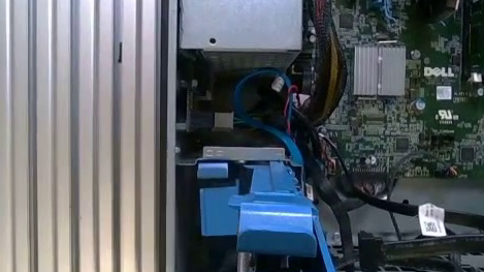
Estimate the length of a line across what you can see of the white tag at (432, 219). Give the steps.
Real span: about 1.2 cm
Endpoints: (419, 221), (443, 219)
Span in pixels = sqrt((443 - 419)^2 + (221 - 219)^2) = 24 px
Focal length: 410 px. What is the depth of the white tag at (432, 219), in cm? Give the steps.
Depth = focal length * real span / span in pixels = 410 * 1.2 / 24 = 20.5 cm
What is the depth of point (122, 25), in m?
0.378
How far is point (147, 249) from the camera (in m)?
0.385
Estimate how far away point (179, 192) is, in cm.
23.4
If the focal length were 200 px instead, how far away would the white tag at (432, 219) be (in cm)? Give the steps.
Depth = focal length * real span / span in pixels = 200 * 1.2 / 24 = 10.0 cm
